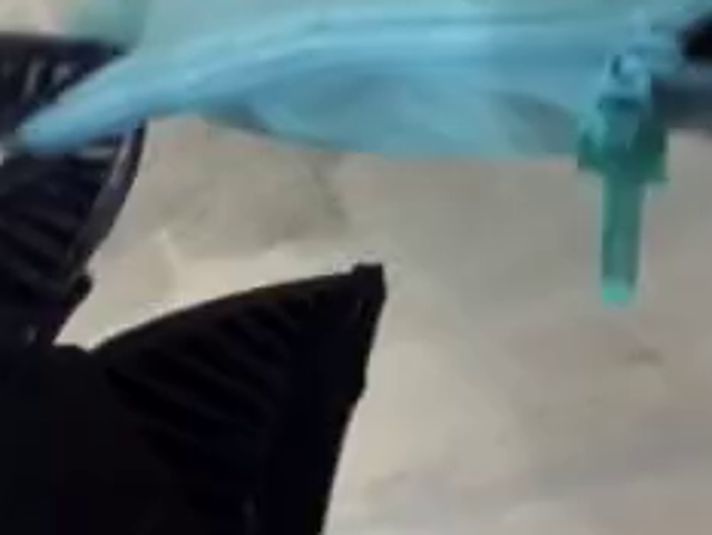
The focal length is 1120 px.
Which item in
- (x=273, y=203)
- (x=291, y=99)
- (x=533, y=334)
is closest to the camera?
(x=291, y=99)

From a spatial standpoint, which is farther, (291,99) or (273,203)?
(273,203)

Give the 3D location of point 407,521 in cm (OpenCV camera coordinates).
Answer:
(2.0, 9.2, 41.9)

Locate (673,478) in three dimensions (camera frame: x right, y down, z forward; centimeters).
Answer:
(9.7, 6.6, 33.8)

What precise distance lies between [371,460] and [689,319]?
14.8cm

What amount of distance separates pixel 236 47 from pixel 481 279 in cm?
13.5

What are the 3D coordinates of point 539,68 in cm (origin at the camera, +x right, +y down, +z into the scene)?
(3.4, -3.7, 20.7)

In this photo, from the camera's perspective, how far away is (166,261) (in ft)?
1.44

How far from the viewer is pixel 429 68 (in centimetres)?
22.4

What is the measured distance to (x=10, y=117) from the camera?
298mm

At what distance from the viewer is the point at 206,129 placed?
397 mm

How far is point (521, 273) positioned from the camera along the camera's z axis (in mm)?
341

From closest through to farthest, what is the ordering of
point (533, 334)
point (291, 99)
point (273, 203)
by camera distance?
point (291, 99) → point (533, 334) → point (273, 203)

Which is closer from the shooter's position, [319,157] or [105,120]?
[105,120]

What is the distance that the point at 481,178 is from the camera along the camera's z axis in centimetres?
33.6

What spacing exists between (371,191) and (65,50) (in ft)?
0.35

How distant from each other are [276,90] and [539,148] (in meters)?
0.06

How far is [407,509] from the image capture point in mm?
416

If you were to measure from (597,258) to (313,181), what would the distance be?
0.10 meters

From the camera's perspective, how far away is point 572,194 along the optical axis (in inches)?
12.55

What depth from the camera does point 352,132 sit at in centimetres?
29.3

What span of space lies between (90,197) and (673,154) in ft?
0.50

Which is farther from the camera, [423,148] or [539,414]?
[539,414]
